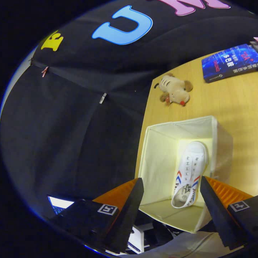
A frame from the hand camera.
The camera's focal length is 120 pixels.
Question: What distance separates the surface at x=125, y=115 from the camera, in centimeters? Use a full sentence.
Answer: The distance between the lens and the surface at x=125, y=115 is 103 cm.

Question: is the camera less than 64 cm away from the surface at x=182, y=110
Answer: yes

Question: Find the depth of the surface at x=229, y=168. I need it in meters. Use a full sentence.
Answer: The surface at x=229, y=168 sits 0.20 m from the camera.

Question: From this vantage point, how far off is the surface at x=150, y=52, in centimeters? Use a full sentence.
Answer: The distance from the camera to the surface at x=150, y=52 is 59 cm.

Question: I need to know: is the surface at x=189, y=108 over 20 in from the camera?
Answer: no

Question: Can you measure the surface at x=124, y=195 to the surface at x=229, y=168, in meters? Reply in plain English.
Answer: Straight-line distance, the surface at x=124, y=195 to the surface at x=229, y=168: 0.28 m.

